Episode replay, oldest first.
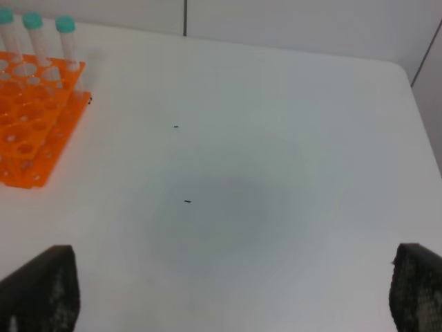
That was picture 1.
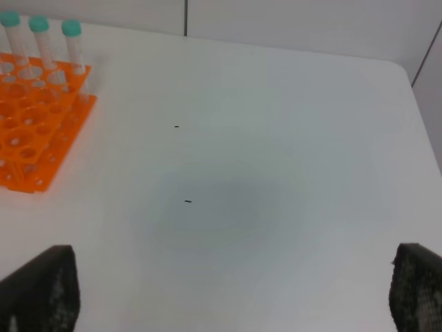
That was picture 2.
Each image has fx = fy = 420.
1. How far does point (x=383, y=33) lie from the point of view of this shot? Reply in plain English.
The camera is 66.9cm from point (x=383, y=33).
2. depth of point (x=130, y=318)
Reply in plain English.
Roughly 38.0cm.
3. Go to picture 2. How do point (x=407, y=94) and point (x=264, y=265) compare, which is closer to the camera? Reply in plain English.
Point (x=264, y=265), by the look of it.
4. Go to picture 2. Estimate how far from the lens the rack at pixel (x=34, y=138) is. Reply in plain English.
I'd estimate 44.7cm.
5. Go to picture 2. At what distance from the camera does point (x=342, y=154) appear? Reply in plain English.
Roughly 55.1cm.
